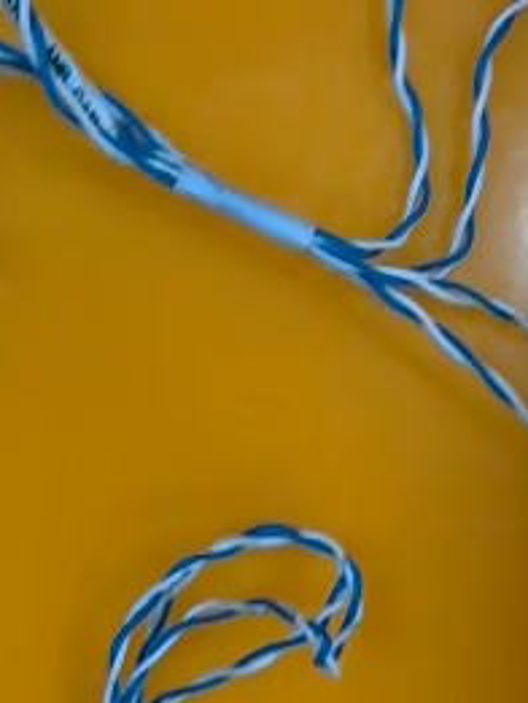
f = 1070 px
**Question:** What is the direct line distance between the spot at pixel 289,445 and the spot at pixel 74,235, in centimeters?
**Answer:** 4.3

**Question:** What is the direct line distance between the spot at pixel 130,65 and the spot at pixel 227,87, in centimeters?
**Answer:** 1.3

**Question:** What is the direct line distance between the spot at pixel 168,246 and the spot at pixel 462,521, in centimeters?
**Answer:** 6.0

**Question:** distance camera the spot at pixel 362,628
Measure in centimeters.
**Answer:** 16.0

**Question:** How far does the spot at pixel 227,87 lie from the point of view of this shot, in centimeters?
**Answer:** 15.3

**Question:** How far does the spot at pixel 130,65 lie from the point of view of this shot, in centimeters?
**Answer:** 15.1

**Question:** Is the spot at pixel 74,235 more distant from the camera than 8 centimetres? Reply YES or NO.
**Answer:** YES

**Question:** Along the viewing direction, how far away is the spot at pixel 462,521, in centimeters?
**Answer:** 16.2

